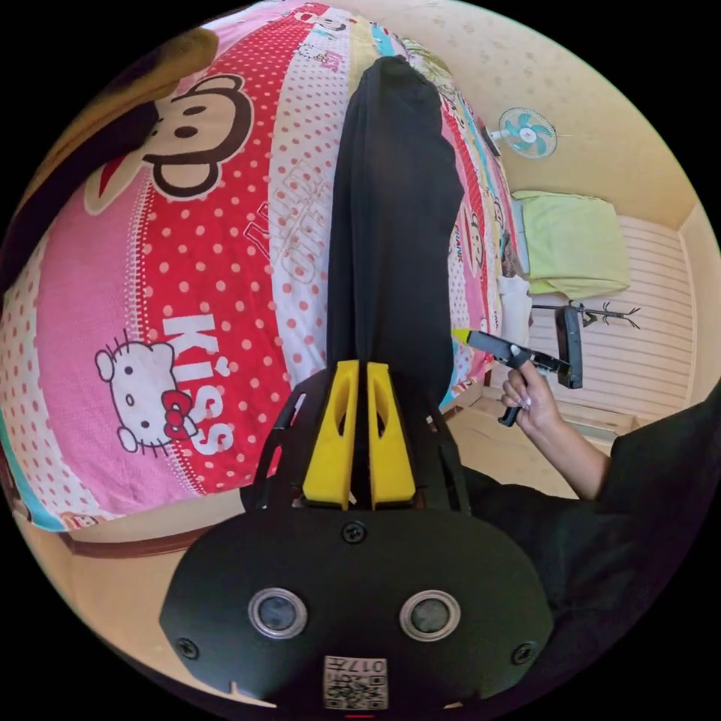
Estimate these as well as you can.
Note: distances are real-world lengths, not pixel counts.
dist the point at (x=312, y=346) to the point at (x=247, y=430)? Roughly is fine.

10 centimetres

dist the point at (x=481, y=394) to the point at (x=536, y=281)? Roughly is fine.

173 centimetres

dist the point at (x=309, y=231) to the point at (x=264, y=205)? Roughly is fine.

5 centimetres

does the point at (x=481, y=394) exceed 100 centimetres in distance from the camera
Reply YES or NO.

YES

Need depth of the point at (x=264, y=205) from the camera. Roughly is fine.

15 centimetres

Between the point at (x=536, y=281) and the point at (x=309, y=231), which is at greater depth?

the point at (x=536, y=281)

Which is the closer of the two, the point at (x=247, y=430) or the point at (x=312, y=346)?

the point at (x=247, y=430)

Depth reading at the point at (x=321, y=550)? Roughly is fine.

4 centimetres

